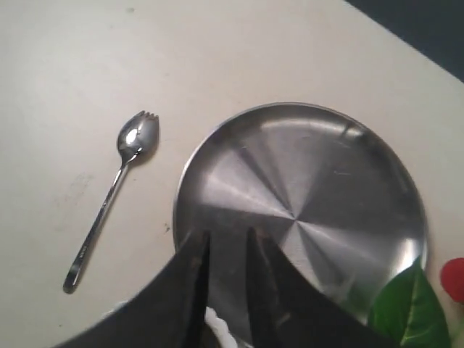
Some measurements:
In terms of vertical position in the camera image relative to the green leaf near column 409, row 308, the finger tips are further up.
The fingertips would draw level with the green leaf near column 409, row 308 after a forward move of 0.14 m.
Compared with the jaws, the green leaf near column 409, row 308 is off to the right.
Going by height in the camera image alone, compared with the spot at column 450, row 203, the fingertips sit lower.
